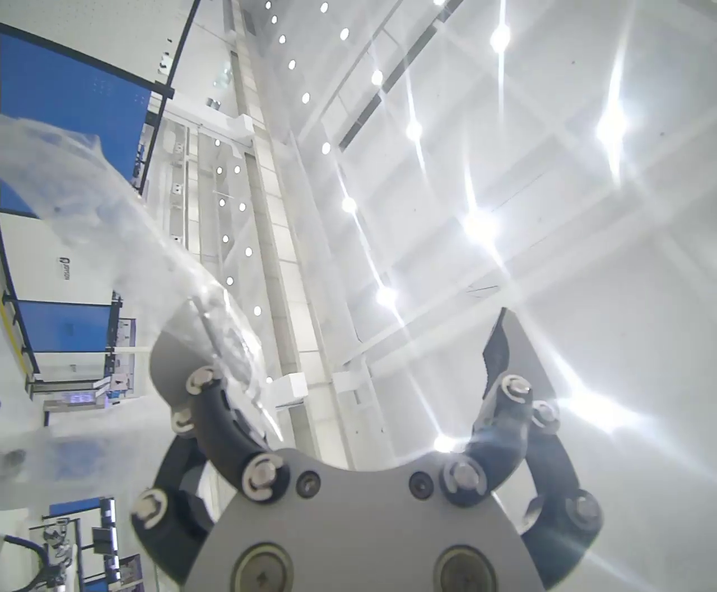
(1) For this image, determine the depth of the point at (x=592, y=76). (Unit: centimetres) Just the number.
Solution: 264.7
(2) Depth to the point at (x=163, y=356), please. (Unit: centimetres) Just the number.
Solution: 8.0
(3) Where along the depth axis is the point at (x=136, y=56), counting from the camera? (Unit: centimetres) Just the number.
Solution: 145.4
(4) How far is the point at (x=445, y=523) from me, looking through this camera? (Unit: centimetres) Just the number.
Solution: 5.2
(5) Tell me how far into the scene the point at (x=544, y=384) sits, measured from the camera. (Unit: centimetres) Just the number.
Solution: 8.4
(6) What's the range from the camera to the point at (x=179, y=505)? (Unit: centimetres) Just the number.
Solution: 6.7
(7) How far is it from the point at (x=136, y=56) over to the point at (x=163, y=356)? (Unit: centimetres) Just the number.
Solution: 241.0
(8) I'd like to know the distance between the point at (x=592, y=76) and the point at (x=179, y=505). (Unit: centimetres) Just the number.
Solution: 438.4
